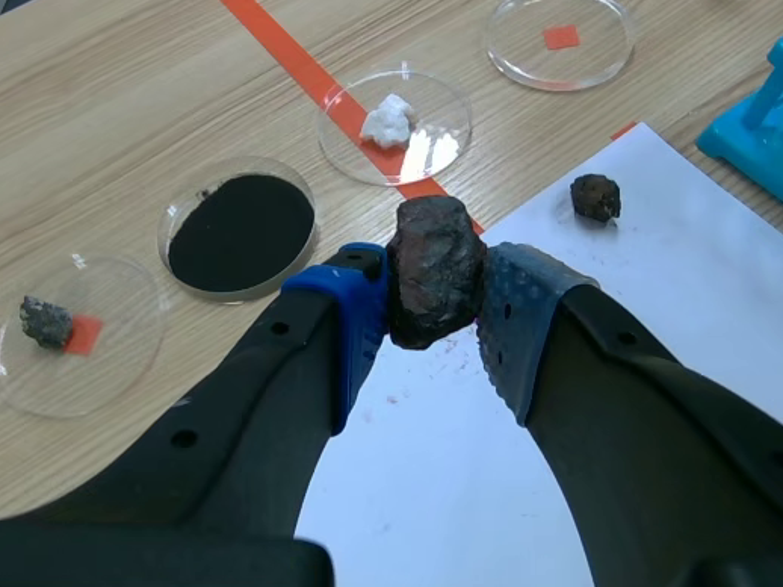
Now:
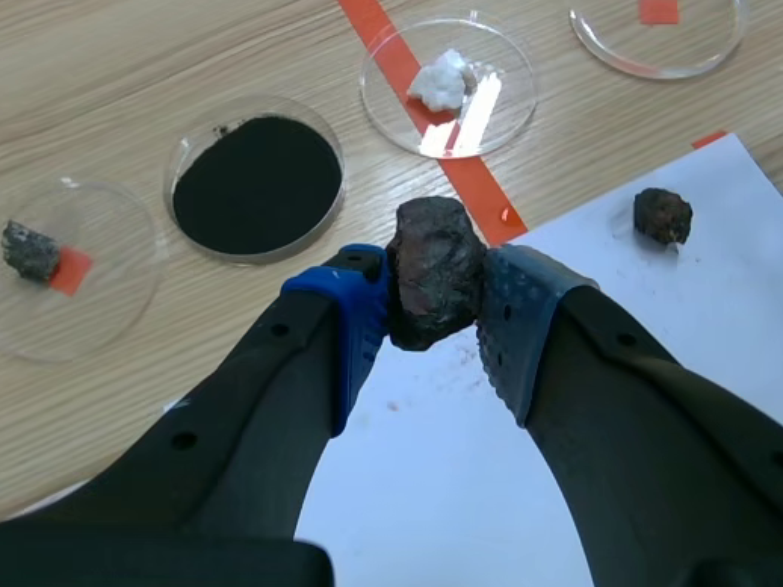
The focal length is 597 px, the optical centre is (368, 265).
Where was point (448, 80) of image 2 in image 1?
[392, 119]
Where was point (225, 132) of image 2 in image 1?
[207, 194]
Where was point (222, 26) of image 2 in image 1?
[192, 109]
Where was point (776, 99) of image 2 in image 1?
[673, 90]
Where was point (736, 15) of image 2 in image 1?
[626, 31]
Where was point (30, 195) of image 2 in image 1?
[40, 276]
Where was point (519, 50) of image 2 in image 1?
[450, 87]
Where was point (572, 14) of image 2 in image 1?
[489, 52]
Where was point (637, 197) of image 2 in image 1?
[571, 186]
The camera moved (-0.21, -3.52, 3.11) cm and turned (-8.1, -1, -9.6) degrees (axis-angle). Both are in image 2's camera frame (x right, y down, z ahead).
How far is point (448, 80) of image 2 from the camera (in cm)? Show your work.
Match in image 1: (392, 119)
Lens distortion: small
Without the rotation = (392, 119) rotated by (8.1, 1, 9.6) degrees = (436, 33)
Shift in y = 33 - 80 = -47 px
Pixels from centre = 33 - 265 = -232 px
Depth = (focal length × move down - pixels from centre × move ahead) / shift = (597 × (-3.52) - (-232) × 3.11) / (-47) = (-2101.44 - (-721.52)) / (-47) = -1379.92 / (-47) = 29.4 cm
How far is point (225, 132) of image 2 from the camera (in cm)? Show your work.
Match in image 1: (207, 194)
Lens distortion: small
Without the rotation = (207, 194) rotated by (8.1, 1, 9.6) degrees = (235, 81)
Shift in y = 81 - 132 = -51 px
Pixels from centre = 81 - 265 = -184 px
Depth = (focal length × move down - pixels from centre × move ahead) / shift = (597 × (-3.52) - (-184) × 3.11) / (-51) = (-2101.44 - (-572.24)) / (-51) = -1529.2 / (-51) = 30.0 cm
